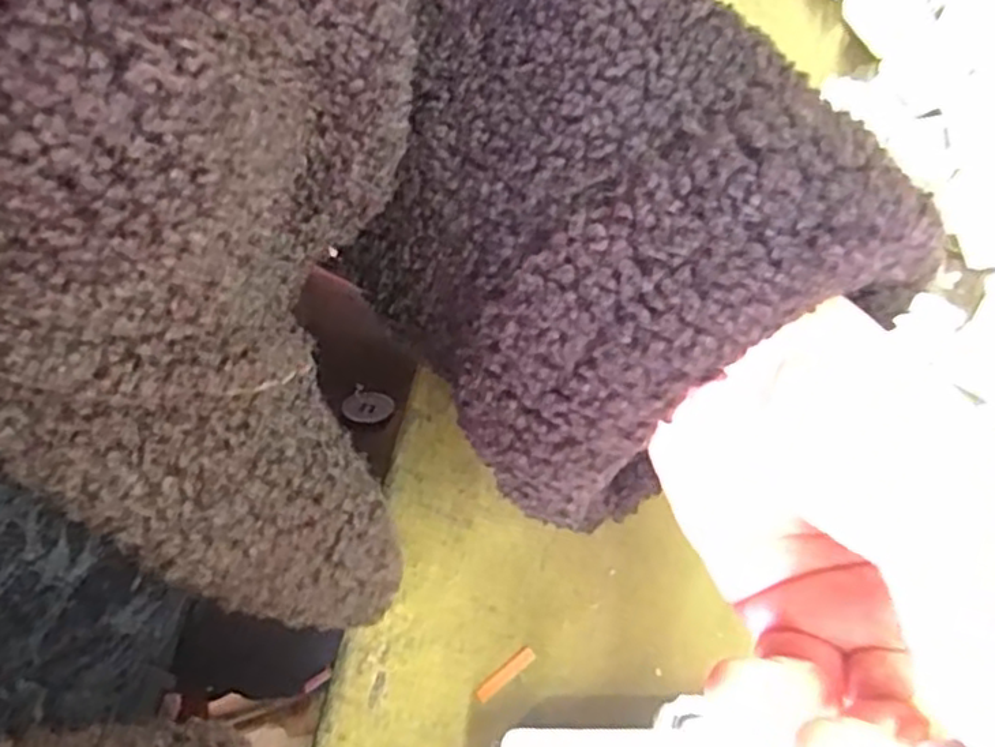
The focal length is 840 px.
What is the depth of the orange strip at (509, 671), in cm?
26.4
